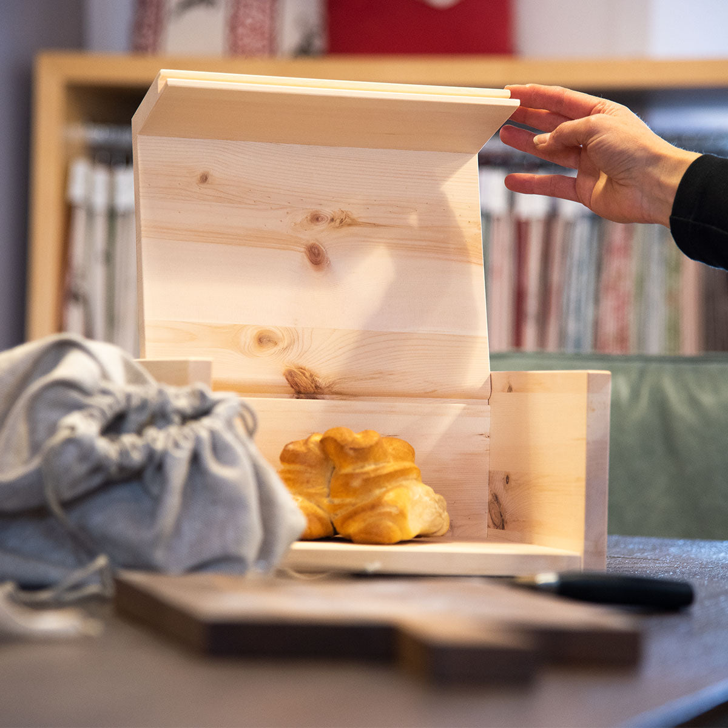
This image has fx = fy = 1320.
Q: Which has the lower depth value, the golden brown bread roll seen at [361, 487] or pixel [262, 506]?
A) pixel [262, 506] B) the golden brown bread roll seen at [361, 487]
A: A
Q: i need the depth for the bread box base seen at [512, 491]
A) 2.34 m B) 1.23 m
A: B
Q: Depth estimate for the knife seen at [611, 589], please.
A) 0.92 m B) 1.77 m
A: A
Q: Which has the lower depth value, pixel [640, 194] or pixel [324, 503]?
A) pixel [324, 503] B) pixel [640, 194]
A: A
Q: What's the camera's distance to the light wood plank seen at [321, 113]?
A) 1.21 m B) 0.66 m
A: A
